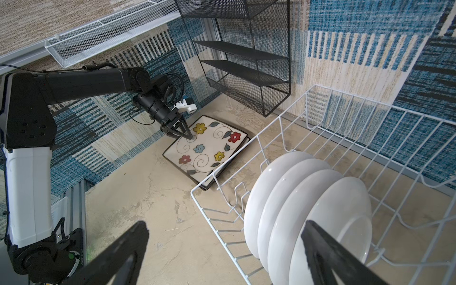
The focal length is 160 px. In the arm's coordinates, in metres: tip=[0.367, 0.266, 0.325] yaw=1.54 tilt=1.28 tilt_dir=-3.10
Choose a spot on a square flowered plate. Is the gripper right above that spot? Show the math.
Square flowered plate: pixel (197, 155)
Going straight down, the gripper lands: below the picture
Offset right in the picture ≈ -0.155 m
Offset up in the picture ≈ 0.312 m
Picture right, in the arm's axes = (cos(yaw), sin(yaw)) = (cos(1.54), sin(1.54)) = (0.031, 1.000)
Picture up, in the arm's axes = (-sin(yaw), cos(yaw)) = (-1.000, 0.031)
Move = offset right × picture right + offset up × picture up = -0.155 × (0.031, 1.000) + 0.312 × (-1.000, 0.031) = (-0.317, -0.145) m
Target = tip + move = (0.367, 0.266) + (-0.317, -0.145) = (0.050, 0.121) m
Length of the move = √((-0.317)² + (-0.145)²) = 0.349 m
Lined up (within 0.02 m)? 0.349 ≥ 0.02, so no
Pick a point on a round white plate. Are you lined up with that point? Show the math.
Round white plate: pixel (301, 200)
Going straight down, the gripper lands: below the picture
Offset right in the picture ≈ 0.077 m
Offset up in the picture ≈ 0.069 m
Picture right, in the arm's axes = (cos(yaw), sin(yaw)) = (cos(1.54), sin(1.54)) = (0.031, 1.000)
Picture up, in the arm's axes = (-sin(yaw), cos(yaw)) = (-1.000, 0.031)
Move = offset right × picture right + offset up × picture up = 0.077 × (0.031, 1.000) + 0.069 × (-1.000, 0.031) = (-0.067, 0.079) m
Target = tip + move = (0.367, 0.266) + (-0.067, 0.079) = (0.300, 0.345) m
Length of the move = √((-0.067)² + 0.079²) = 0.104 m
Lined up (within 0.02 m)? 0.104 ≥ 0.02, so no
